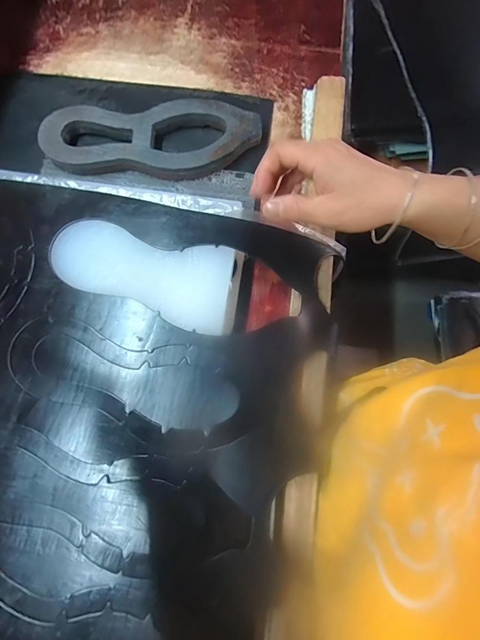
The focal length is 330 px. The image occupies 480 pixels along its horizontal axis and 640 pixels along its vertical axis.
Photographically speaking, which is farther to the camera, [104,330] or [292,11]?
[292,11]

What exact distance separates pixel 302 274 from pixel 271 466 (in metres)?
0.19

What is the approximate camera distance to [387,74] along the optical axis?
73.5 cm

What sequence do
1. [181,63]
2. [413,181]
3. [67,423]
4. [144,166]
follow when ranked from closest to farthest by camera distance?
[413,181]
[67,423]
[144,166]
[181,63]

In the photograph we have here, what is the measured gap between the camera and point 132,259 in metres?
0.33

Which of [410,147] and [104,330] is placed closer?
[104,330]

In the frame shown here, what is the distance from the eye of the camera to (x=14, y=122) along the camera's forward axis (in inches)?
16.40

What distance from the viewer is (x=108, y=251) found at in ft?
1.08

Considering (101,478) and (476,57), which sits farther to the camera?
(476,57)

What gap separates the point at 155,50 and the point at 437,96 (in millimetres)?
579

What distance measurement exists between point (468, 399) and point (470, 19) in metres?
0.96

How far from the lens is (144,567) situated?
0.877 feet

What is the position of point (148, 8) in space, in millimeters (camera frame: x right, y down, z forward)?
(-128, -437, 469)

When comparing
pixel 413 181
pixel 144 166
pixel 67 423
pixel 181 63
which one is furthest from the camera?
pixel 181 63

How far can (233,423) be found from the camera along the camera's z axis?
294 millimetres

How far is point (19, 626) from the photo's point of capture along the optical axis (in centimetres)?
25.6

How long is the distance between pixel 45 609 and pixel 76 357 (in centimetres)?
19.6

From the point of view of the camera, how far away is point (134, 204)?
13.31 inches

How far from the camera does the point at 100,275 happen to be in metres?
0.32

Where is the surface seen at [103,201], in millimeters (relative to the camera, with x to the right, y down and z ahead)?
(-138, -120, 339)

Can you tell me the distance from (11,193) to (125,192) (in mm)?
116

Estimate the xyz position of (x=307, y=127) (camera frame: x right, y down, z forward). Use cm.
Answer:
(8.5, -23.9, 41.7)

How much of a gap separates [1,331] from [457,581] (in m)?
0.37
